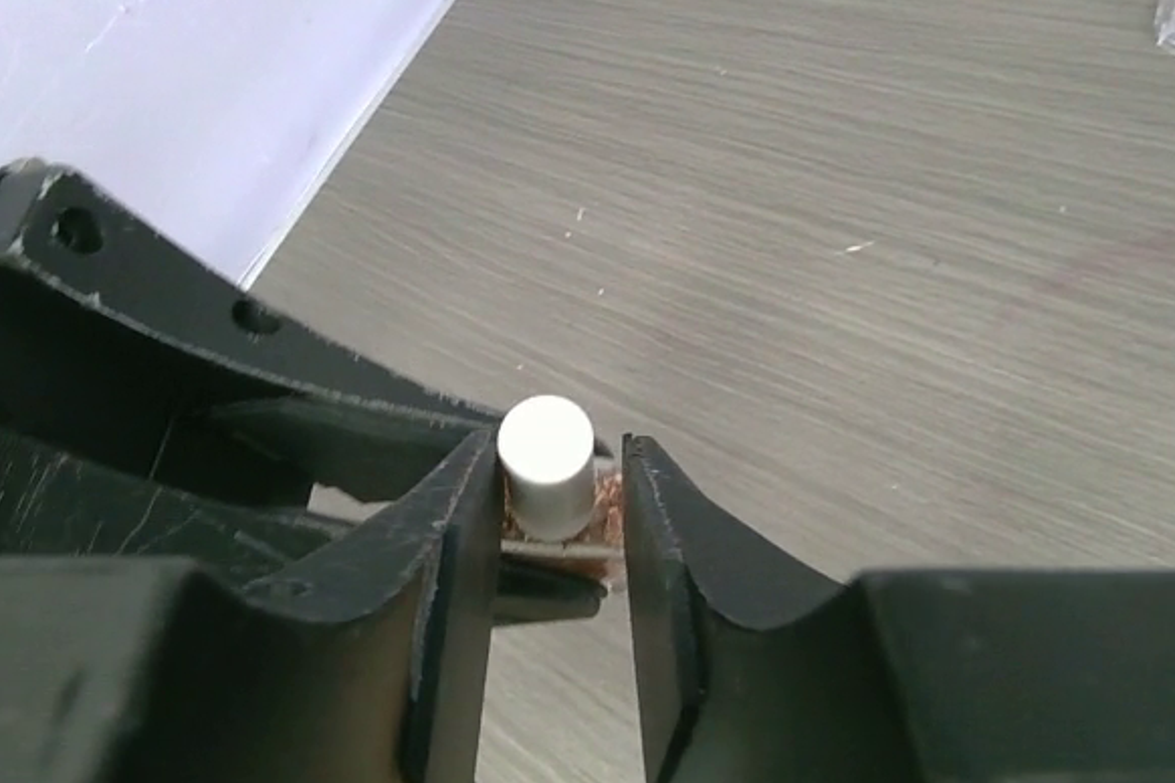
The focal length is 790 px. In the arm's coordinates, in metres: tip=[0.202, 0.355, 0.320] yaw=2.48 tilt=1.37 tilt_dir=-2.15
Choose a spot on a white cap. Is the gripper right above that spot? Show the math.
White cap: at (544, 434)
Going straight down, the gripper lands at: (789, 654)
Offset right in the image ≈ 0.007 m (as if seen from straight overhead; perspective puts the point's pixel left of the landing spot)
Offset up in the image ≈ -0.004 m
Image right, in the arm's axes = (cos(yaw), sin(yaw)) = (cos(2.48), sin(2.48)) = (-0.789, 0.614)
Image up, in the arm's axes = (-sin(yaw), cos(yaw)) = (-0.614, -0.789)
Move = offset right * image right + offset up * image up = 0.007 * (-0.789, 0.614) + (-0.004) * (-0.614, -0.789) = (-0.003, 0.007) m
Target = tip + move = (0.202, 0.355) + (-0.003, 0.007) = (0.199, 0.362) m
Length of the move = sqrt((-0.003)^2 + 0.007^2) = 0.008 m
Lined up (within 0.02 m)? 0.008 < 0.02, so yes
